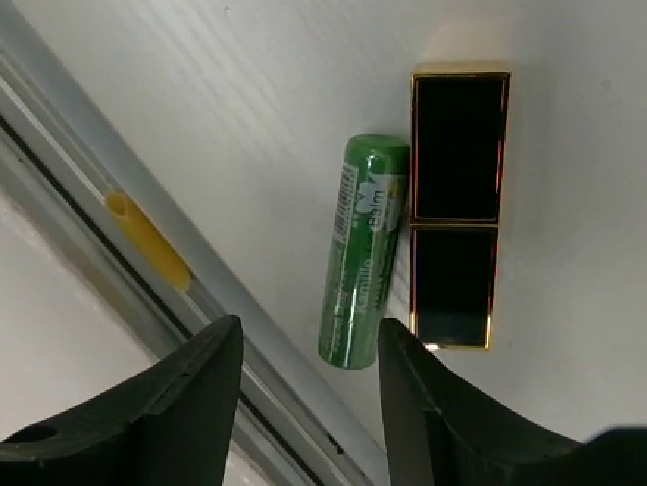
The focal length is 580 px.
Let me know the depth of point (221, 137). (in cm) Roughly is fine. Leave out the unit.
17

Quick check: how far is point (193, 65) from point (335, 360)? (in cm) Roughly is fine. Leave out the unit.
9

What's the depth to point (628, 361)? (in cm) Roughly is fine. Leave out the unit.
17

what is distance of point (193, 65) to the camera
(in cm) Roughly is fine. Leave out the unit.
16

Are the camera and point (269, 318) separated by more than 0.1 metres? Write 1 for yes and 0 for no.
1

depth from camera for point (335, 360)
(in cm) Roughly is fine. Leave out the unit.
17

